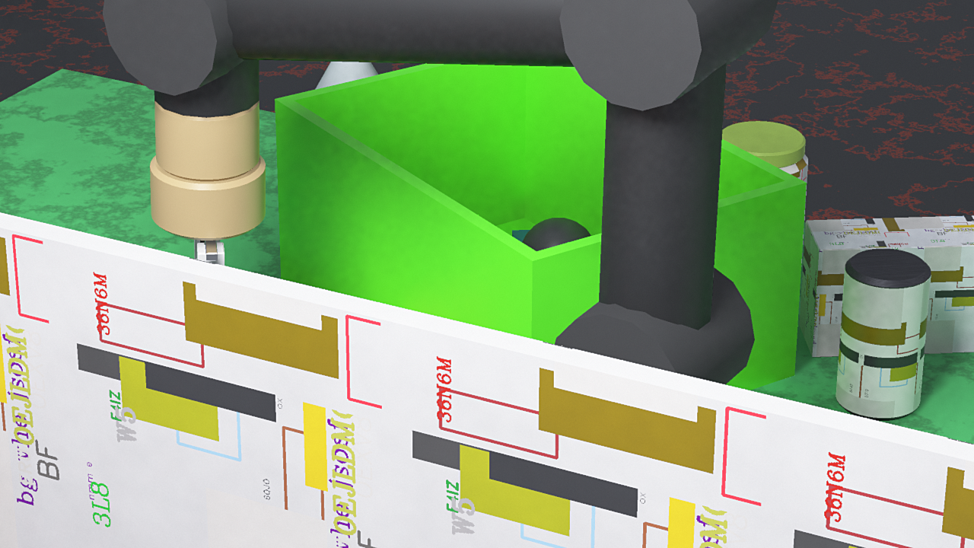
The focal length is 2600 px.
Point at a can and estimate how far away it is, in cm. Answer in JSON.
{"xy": [883, 333], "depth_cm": 199.5}
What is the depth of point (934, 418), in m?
2.037
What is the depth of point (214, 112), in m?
1.832
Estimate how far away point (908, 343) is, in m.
2.002
